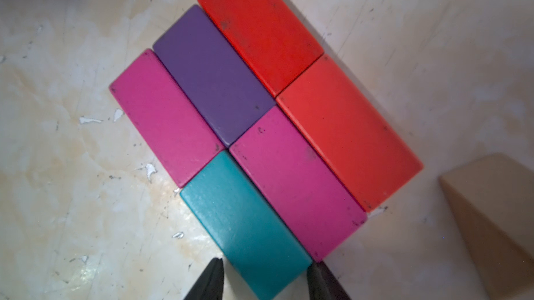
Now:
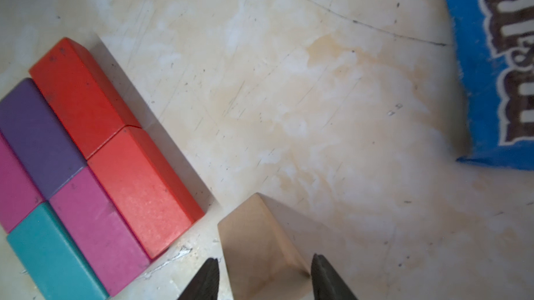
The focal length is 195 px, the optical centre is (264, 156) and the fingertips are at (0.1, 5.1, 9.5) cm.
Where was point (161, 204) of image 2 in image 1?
[380, 148]
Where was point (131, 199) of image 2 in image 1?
[338, 143]
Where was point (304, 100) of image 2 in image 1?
out of view
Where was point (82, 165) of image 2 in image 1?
[271, 104]
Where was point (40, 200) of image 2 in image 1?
[220, 148]
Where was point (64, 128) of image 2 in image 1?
[244, 59]
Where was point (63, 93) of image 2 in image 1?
[241, 19]
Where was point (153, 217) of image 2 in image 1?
[368, 165]
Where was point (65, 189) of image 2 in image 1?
[250, 133]
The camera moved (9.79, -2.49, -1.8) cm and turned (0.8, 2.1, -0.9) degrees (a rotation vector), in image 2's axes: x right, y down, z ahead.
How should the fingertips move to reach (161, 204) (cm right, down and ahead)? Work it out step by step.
Same point in image 1: (380, 148)
Lens distortion: small
Without the rotation = (380, 148) rotated by (-0.8, -2.1, 0.9) degrees = (371, 153)
Disparity in x = 371 − 161 = 210 px
Pixels from centre = 371 − 264 = 107 px
Depth = (focal length × move right − pixels from centre × move ahead) / disparity = (195 × 9.79 − 107 × (-1.8)) / 210 = (1909.05 − (-192.6)) / 210 = 2101.65 / 210 = 10.0 cm
Right of the camera ≈ -5.3 cm
Down from the camera ≈ 2.3 cm
Offset = (right, down, depth) − fingertips = (-5.3, 2.3, 10.0) − (0.1, 5.1, 9.5) = (-5.4, -2.8, 0.5) cm
Between the fingers? no
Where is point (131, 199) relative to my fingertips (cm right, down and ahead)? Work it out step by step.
Same point in image 1: (338, 143)
Lens distortion: small
Without the rotation = (338, 143) rotated by (-0.8, -2.1, 0.9) degrees = (330, 147)
Disparity in x = 330 − 131 = 199 px
Pixels from centre = 330 − 264 = 66 px
Depth = (focal length × move right − pixels from centre × move ahead) / disparity = (195 × 9.79 − 66 × (-1.8)) / 199 = (1909.05 − (-118.8)) / 199 = 2027.85 / 199 = 10.2 cm
Right of the camera ≈ -6.9 cm
Down from the camera ≈ 2.1 cm
Offset = (right, down, depth) − fingertips = (-6.9, 2.1, 10.2) − (0.1, 5.1, 9.5) = (-7.0, -3.0, 0.7) cm
Between the fingers? no
